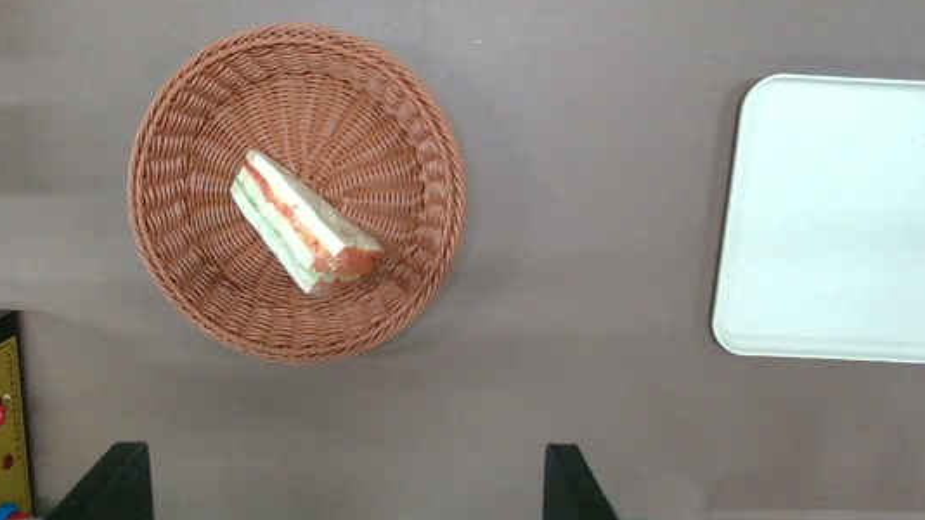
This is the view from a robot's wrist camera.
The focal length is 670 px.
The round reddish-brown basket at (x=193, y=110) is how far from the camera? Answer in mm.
595
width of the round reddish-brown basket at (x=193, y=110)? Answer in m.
0.292
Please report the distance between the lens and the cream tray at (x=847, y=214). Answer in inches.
24.5
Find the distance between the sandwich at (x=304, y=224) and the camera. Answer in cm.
54.1
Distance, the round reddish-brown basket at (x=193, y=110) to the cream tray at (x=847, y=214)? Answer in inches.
23.9
